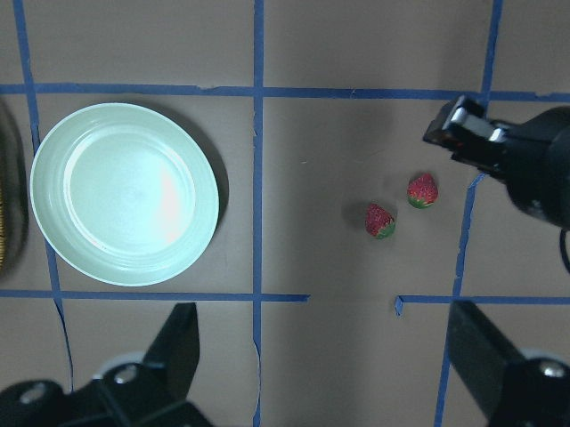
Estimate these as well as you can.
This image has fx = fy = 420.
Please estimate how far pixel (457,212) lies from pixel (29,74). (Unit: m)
around 0.476 meters

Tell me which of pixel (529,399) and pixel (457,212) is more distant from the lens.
pixel (457,212)

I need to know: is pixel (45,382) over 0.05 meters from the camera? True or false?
true

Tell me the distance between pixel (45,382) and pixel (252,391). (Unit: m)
around 0.470 meters

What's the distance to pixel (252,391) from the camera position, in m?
around 0.530 meters

